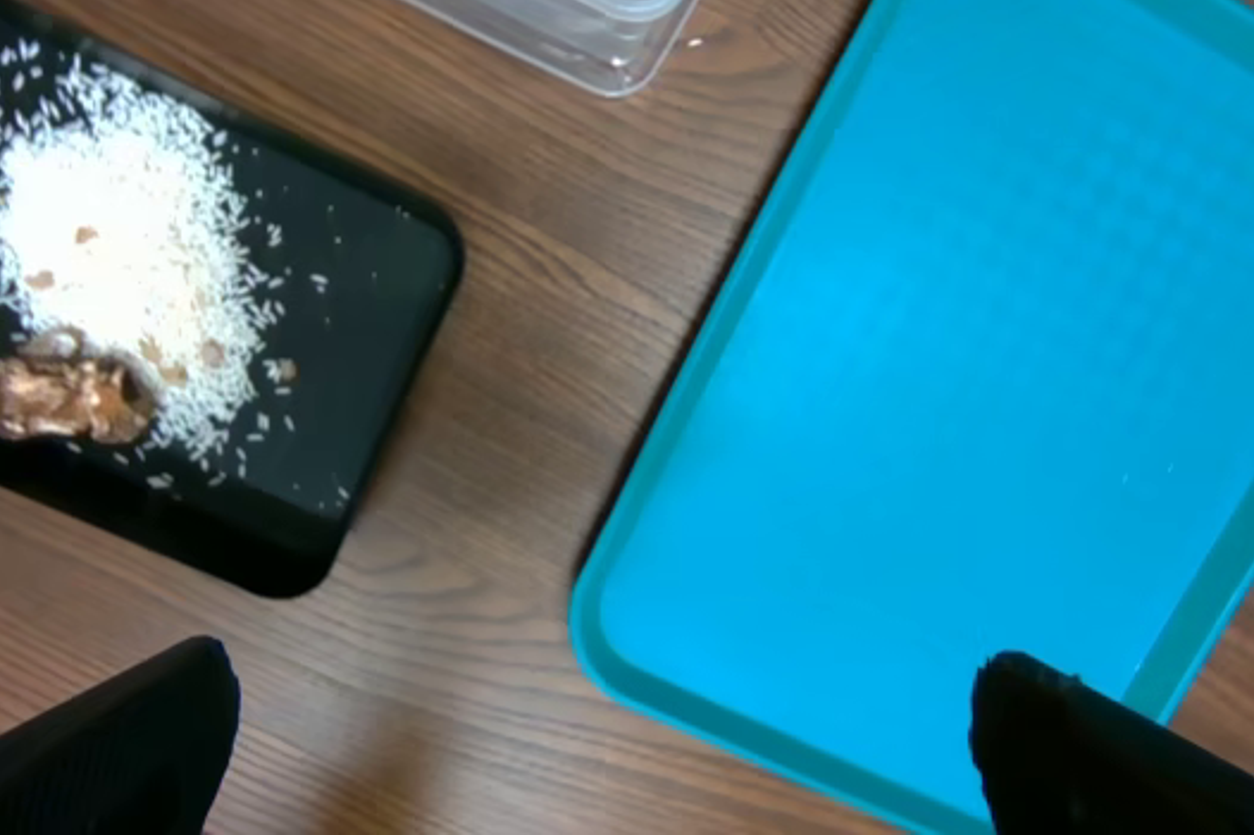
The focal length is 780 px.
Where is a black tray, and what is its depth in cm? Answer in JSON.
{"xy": [253, 528], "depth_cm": 37.0}
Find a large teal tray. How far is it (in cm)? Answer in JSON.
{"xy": [1016, 397], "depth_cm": 37.8}
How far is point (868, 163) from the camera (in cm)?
35.8
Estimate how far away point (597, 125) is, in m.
0.351
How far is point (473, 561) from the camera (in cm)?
38.0
